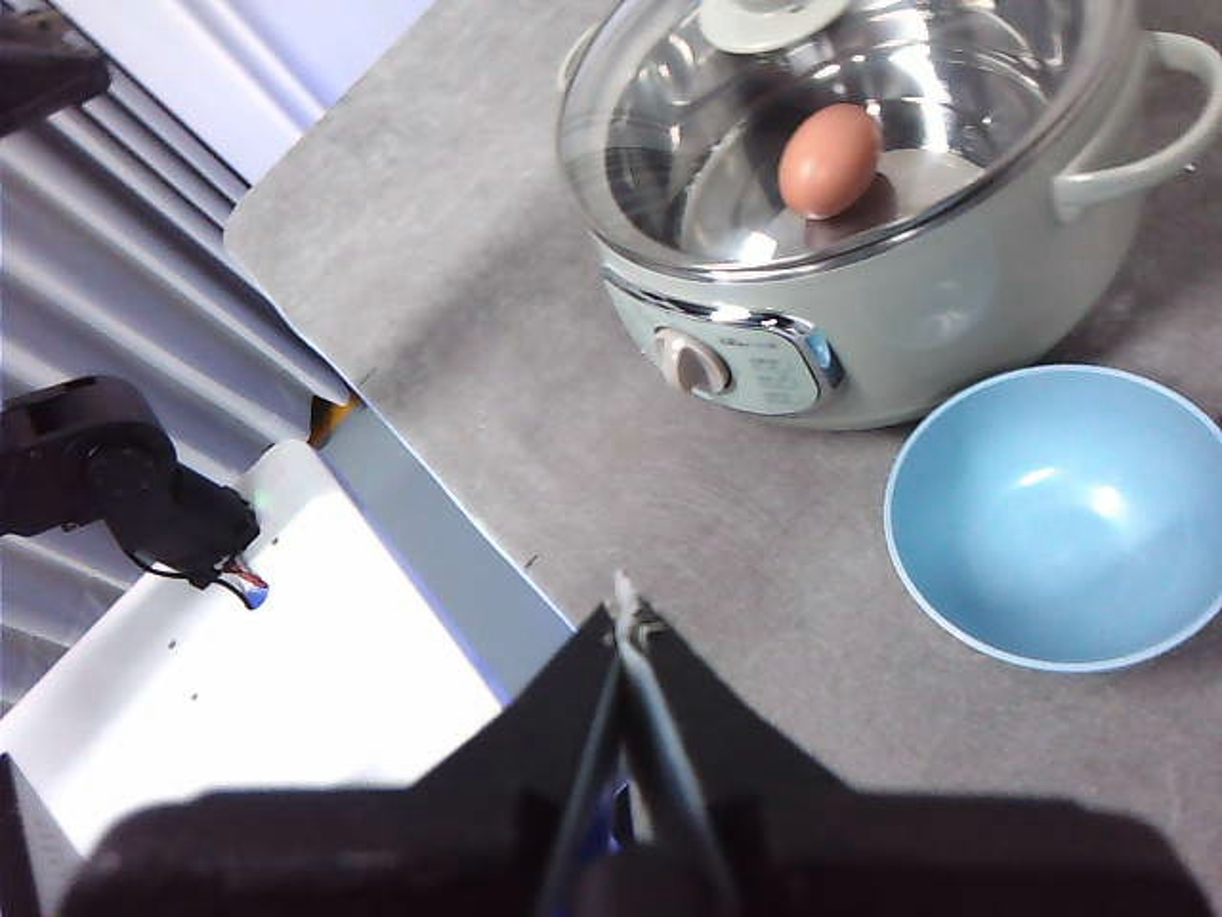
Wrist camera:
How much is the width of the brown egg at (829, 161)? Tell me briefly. Looks like 4.3 cm.
